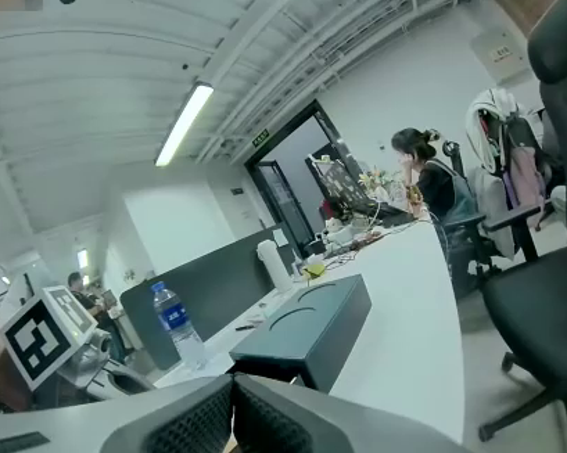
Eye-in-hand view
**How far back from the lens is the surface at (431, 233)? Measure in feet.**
It's about 2.1 ft away.

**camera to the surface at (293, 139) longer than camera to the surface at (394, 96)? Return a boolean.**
true

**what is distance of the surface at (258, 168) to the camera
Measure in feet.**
Roughly 13.5 ft.

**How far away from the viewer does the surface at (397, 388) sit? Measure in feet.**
It's 0.6 ft away.

